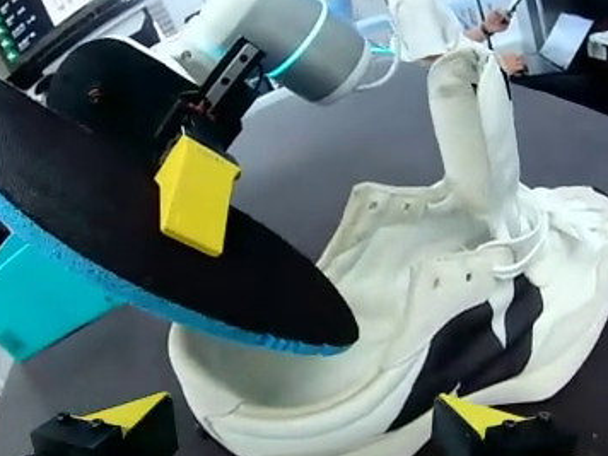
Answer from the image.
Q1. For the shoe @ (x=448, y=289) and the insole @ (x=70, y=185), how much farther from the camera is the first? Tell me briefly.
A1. Looks like 4.3 cm.

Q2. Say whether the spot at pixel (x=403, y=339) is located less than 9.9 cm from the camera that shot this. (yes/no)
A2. No.

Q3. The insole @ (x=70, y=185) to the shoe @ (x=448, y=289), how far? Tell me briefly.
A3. approx 13.1 cm

